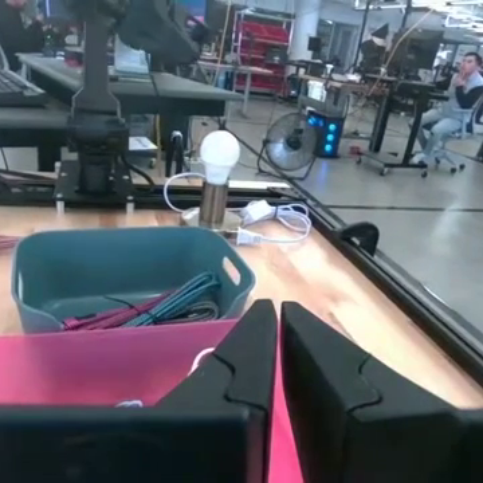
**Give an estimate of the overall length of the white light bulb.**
The real-world length of the white light bulb comes to approximately 3.0 inches.

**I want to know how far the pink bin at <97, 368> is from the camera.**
In this image, the depth of the pink bin at <97, 368> is roughly 12.8 inches.

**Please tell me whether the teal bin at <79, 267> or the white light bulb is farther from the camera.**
Of the teal bin at <79, 267> and the white light bulb, the camera is farther from the white light bulb.

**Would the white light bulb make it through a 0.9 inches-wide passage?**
no

